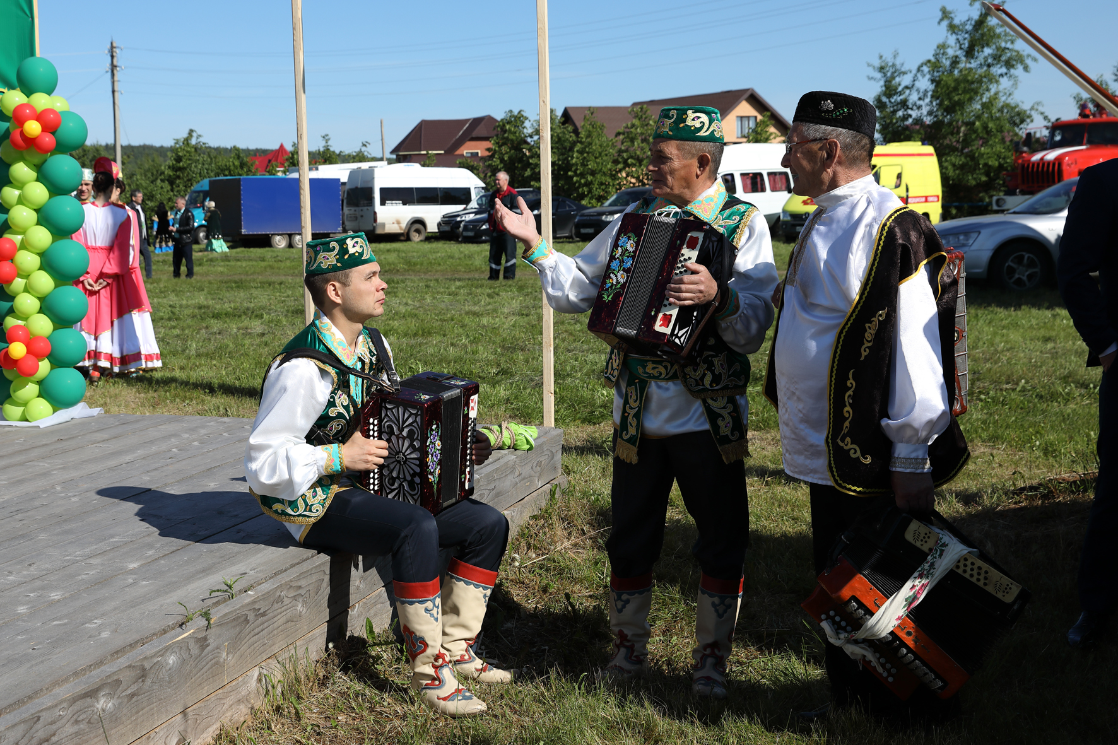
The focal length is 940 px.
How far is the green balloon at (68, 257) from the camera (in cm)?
591.8
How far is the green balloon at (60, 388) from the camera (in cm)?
577.3
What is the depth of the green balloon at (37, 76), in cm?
571.1
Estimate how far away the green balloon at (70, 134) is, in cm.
579.7
